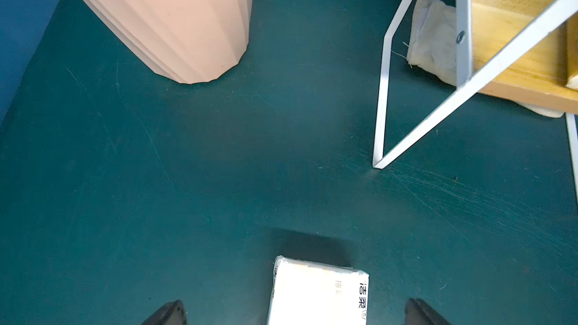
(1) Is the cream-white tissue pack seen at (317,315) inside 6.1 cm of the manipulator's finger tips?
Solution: nope
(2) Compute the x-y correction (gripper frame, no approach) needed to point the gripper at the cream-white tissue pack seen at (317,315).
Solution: right 2.0 cm and down 11.5 cm
